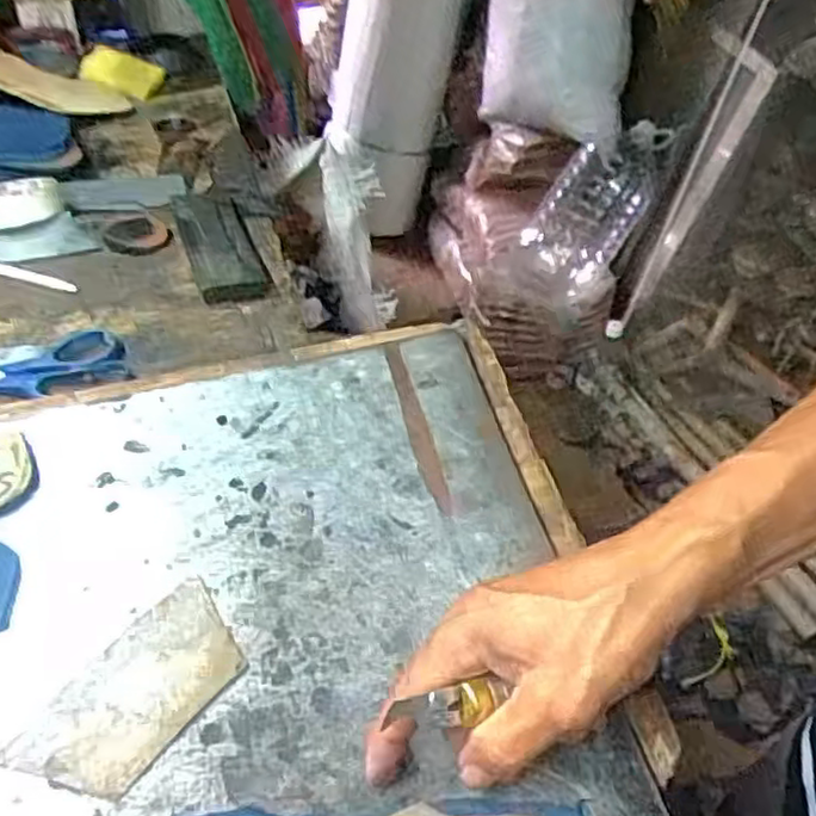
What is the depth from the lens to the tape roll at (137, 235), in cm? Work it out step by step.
Opposite edges: (102, 239), (172, 233)
True size across the view ≈ 6.0 cm
Size in pixels = √((172 - 102)² + (239 - 233)²) = 70 px
Focal length ≈ 820 px
Depth = focal length × true size / size in pixels = 820 × 6.0 / 70 = 70.3 cm
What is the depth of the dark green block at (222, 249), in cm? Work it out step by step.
Opposite edges: (199, 195), (242, 302)
True size across the view ≈ 9.8 cm
Size in pixels = √((242 - 199)² + (302 - 195)²) = 115 px
Depth = focal length × true size / size in pixels = 820 × 9.8 / 115 = 69.9 cm
